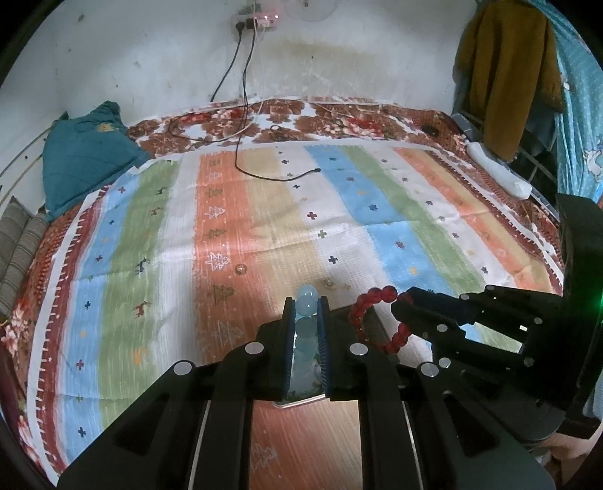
Q: distance camera the surface at [337, 223]
Answer in mm.
A: 443
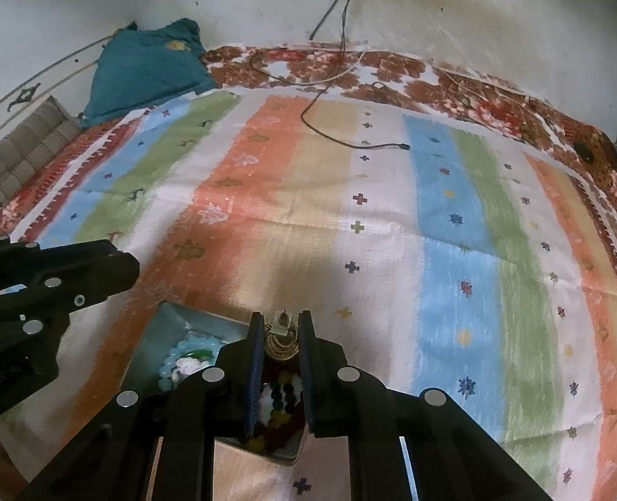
Q: distance camera the surface at [115, 271]
Answer in mm.
A: 100
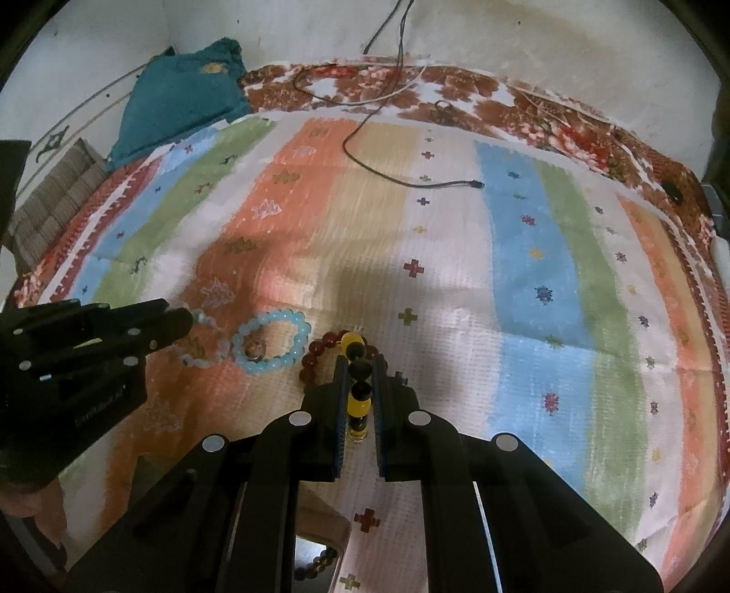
Q: distance camera the surface at [381, 433]
Answer in mm.
A: 74
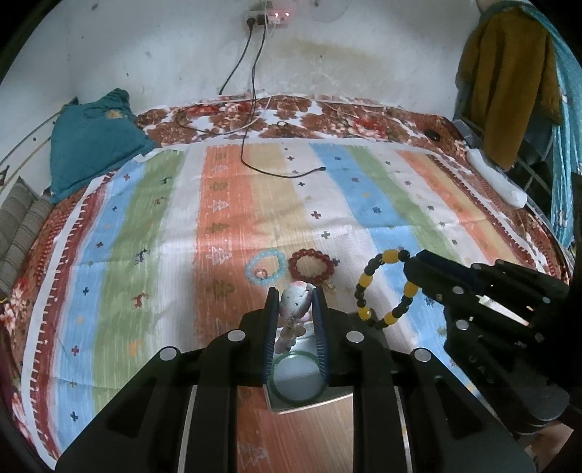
Q: distance camera the surface at [463, 318]
Answer in mm.
A: 86
